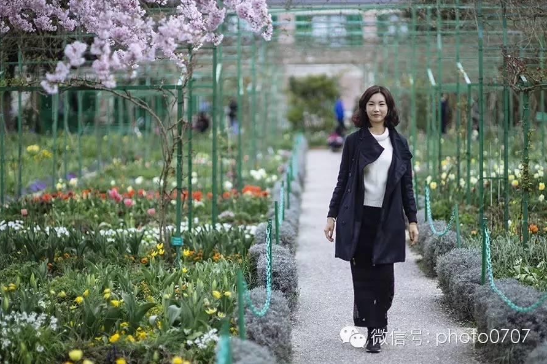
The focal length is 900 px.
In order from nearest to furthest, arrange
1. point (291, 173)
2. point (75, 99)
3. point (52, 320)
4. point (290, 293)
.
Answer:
point (52, 320)
point (290, 293)
point (291, 173)
point (75, 99)

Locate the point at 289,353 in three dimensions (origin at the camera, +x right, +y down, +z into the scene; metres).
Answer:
(0.09, 0.94, 4.97)

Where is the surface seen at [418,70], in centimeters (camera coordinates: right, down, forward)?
(273, -210, 1697)

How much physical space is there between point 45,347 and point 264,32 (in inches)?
113

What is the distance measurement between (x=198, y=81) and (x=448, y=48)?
25.0ft

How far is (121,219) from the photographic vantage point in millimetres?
9226

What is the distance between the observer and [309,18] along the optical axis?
13.1 meters

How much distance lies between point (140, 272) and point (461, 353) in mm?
2201

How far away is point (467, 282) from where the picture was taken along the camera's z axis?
18.7ft

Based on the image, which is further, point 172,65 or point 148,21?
point 172,65

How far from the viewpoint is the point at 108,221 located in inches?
359

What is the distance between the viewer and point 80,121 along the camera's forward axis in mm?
12866

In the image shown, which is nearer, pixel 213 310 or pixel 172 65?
pixel 213 310

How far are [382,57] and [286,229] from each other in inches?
513

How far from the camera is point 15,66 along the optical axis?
7859 millimetres

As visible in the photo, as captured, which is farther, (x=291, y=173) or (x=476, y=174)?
(x=291, y=173)

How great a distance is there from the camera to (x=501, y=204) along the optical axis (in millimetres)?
8618

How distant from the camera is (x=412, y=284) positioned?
7.25 m

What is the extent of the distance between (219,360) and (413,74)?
9.66m

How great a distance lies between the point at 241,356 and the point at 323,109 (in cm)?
2509

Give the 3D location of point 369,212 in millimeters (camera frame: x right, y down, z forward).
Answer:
(546, 173, 5160)

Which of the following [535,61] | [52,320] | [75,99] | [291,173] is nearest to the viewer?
[52,320]

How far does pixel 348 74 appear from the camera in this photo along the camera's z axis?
38.0 meters
